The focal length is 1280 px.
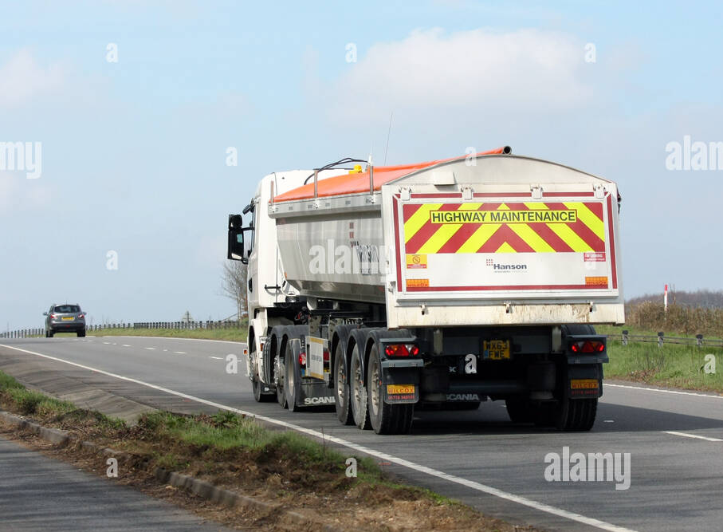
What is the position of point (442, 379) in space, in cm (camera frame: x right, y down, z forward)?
(103, 143, 1610)

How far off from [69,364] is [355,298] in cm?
1673

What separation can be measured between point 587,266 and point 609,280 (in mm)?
326

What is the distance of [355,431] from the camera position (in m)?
16.8

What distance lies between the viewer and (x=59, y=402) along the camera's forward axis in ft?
59.6

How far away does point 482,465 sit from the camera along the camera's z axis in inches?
516

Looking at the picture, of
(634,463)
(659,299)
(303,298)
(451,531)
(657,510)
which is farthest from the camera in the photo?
(659,299)

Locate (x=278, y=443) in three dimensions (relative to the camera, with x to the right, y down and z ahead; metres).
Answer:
(-0.82, 1.74, 12.53)

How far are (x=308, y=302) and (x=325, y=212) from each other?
111 inches

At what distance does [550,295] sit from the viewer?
625 inches

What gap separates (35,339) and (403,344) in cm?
4394

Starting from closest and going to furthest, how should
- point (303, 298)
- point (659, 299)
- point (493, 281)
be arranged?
1. point (493, 281)
2. point (303, 298)
3. point (659, 299)

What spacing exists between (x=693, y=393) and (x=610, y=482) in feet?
41.4

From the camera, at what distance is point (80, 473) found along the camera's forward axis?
12542mm

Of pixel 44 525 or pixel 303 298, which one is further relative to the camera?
pixel 303 298

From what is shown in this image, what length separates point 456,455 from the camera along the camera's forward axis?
13983 mm

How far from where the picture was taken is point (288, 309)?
851 inches

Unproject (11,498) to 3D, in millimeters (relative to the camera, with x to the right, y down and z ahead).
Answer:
(-2973, 1977, 10776)

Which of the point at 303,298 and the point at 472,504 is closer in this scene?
the point at 472,504

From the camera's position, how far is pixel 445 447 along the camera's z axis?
14.8 meters

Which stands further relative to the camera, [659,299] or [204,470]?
[659,299]

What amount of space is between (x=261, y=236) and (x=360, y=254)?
5486 mm

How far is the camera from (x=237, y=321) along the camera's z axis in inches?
2639
